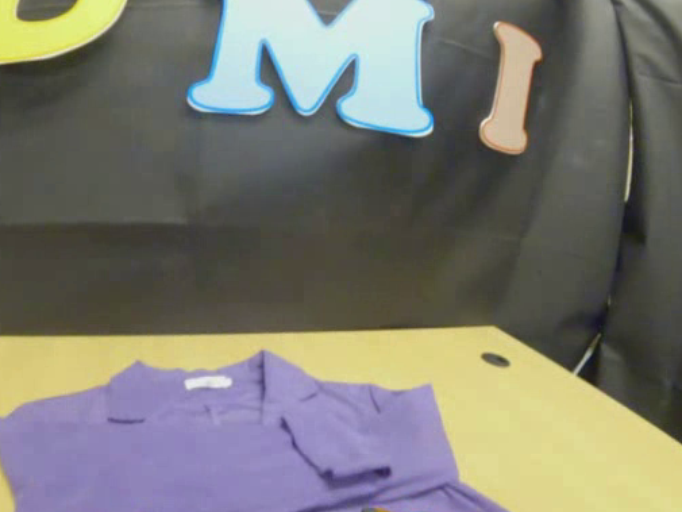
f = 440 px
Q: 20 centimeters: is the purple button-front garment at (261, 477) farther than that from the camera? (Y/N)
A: Y
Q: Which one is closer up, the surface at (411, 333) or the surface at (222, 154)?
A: The surface at (222, 154)
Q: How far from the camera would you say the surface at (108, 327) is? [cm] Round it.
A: 61 centimeters
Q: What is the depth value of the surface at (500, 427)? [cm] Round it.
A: 50 centimeters
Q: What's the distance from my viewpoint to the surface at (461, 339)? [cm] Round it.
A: 81 centimeters
